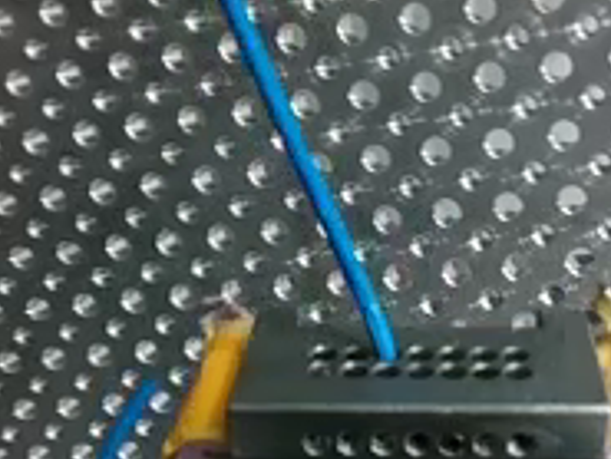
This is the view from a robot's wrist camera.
[INFO] distance from the black connector at <407, 388> to pixel <427, 255>: 21.1 centimetres
[INFO] dist pixel <249, 100> to pixel <37, 394>: 15.1 centimetres
[INFO] pixel <249, 100> vs the black connector at <407, 388> nearer camera: The black connector at <407, 388>
[INFO] pixel <84, 242> distance from viewpoint: 36.4 centimetres
[INFO] pixel <37, 394> range from camera: 39.3 centimetres
[INFO] estimated depth of pixel <364, 219>: 32.3 centimetres
[INFO] camera range to pixel <427, 255>: 31.9 centimetres
